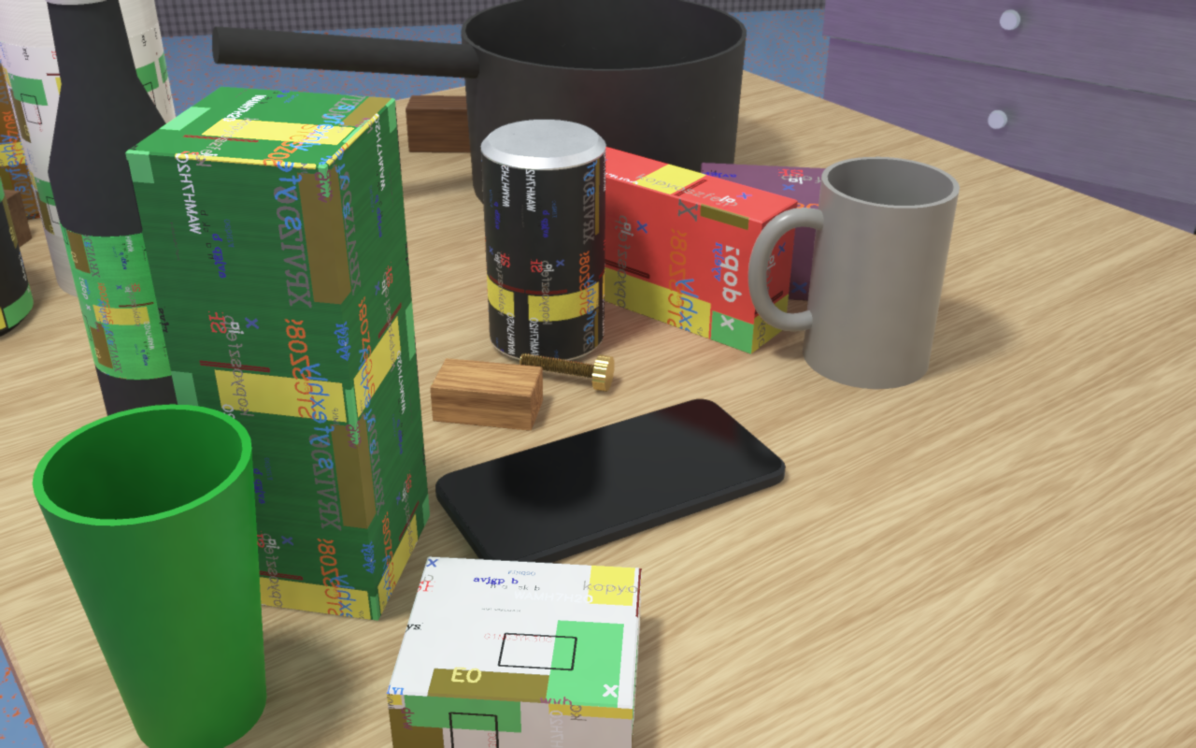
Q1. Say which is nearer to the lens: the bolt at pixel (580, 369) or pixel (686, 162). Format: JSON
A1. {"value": "bolt at pixel (580, 369)"}

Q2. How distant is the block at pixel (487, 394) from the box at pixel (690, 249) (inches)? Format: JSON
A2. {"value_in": 6.0}

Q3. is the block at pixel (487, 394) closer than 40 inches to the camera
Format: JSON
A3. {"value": true}

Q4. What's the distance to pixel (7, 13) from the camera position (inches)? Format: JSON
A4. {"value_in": 25.4}

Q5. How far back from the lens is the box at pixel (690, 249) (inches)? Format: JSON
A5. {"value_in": 26.6}

